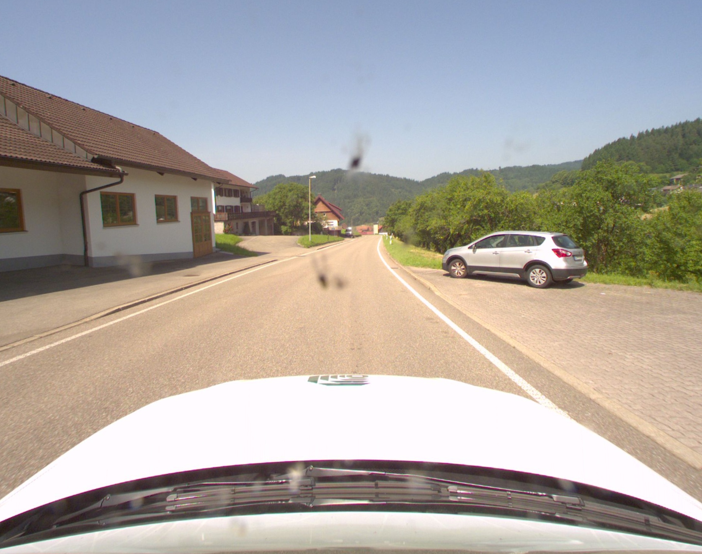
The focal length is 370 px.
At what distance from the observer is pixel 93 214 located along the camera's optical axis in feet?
46.5

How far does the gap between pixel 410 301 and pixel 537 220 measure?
57.5 feet

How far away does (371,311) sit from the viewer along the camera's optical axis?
299 inches

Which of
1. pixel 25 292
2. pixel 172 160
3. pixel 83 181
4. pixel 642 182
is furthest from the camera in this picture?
pixel 172 160

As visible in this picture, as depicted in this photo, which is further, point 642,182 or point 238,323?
point 642,182

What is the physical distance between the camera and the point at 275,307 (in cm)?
797

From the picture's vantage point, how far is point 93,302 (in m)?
8.25

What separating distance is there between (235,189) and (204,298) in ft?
181

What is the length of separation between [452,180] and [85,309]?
2544 centimetres

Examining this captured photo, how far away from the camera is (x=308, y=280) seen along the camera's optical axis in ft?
41.3

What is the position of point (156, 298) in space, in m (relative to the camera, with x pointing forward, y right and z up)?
(9.18, -4.88, -0.52)

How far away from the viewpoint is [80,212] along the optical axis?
13.8 metres

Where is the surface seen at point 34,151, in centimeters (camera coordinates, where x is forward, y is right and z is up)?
(1069, -984, 381)

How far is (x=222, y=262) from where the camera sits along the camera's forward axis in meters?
20.3

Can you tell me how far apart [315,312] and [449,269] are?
21.6ft

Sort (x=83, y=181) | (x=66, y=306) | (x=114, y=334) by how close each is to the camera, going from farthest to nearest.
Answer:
(x=83, y=181), (x=66, y=306), (x=114, y=334)

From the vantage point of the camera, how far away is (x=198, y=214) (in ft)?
76.4

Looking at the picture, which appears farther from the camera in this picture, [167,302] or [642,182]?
[642,182]

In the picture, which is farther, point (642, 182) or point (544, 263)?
point (642, 182)

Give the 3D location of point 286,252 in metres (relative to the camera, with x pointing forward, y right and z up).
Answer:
(32.82, -5.79, 2.23)

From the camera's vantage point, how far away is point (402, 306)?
26.7ft

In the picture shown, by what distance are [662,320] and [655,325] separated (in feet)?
1.65

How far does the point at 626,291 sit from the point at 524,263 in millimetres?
2417
